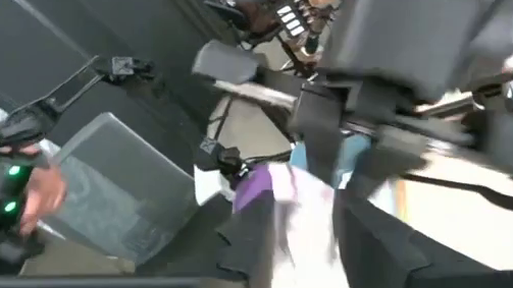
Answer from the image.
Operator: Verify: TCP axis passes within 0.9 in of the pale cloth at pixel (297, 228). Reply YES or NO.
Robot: YES.
